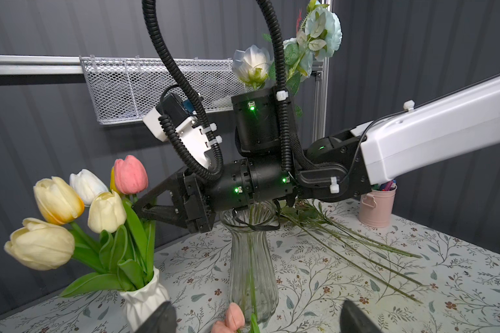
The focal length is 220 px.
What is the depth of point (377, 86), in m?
0.734
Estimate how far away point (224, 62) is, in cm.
56.5
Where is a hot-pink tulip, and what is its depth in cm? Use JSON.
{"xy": [130, 173], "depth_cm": 25.6}
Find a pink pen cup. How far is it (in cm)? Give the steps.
Location: (376, 201)
Edge pixels: (372, 226), (379, 191)
Span in the image = √((379 - 372)² + (226 - 191)²) = 36 px
Real span ≈ 11.0 cm
Depth = focal length × real span / span in the image = 220 × 11.0 / 36 = 67.2 cm
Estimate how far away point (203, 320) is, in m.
0.442
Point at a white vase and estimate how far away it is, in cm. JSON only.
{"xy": [143, 300], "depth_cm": 29.0}
